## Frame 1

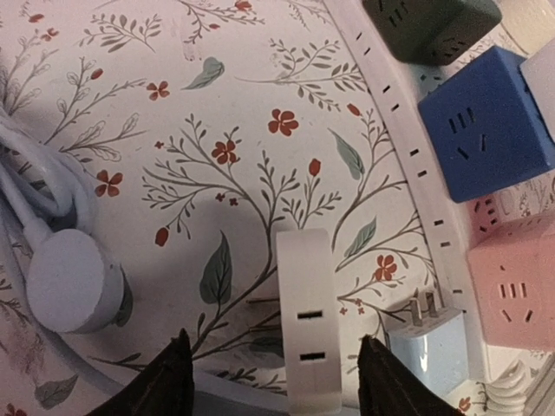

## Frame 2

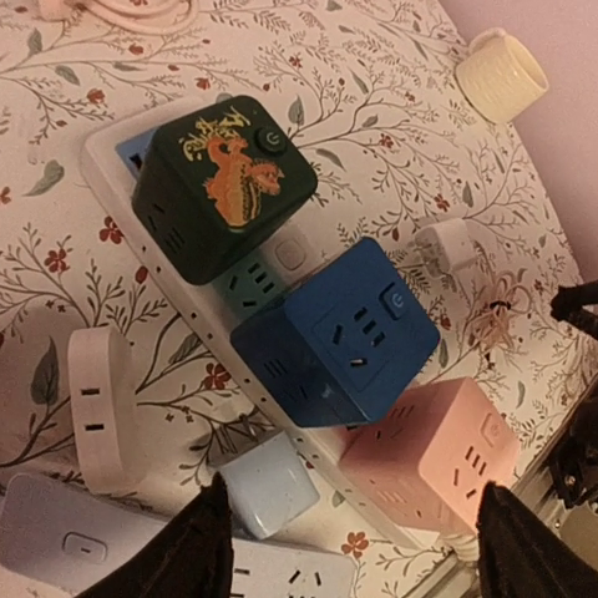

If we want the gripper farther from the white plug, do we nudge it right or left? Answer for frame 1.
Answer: Right.
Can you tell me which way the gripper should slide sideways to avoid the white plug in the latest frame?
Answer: Left.
